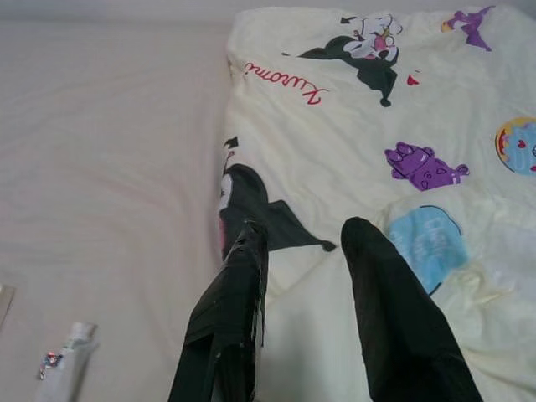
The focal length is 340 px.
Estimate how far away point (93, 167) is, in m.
0.318
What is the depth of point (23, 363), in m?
0.218
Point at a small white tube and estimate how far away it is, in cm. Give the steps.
Pixel: (67, 363)
Edge pixels: (44, 356), (86, 370)
Size in pixels = √((86 - 44)² + (370 - 356)²) = 44 px
Real size ≈ 2.9 cm
Depth = focal length · real size / size in pixels = 340 · 2.9 / 44 = 22.4 cm
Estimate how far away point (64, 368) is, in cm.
21.1
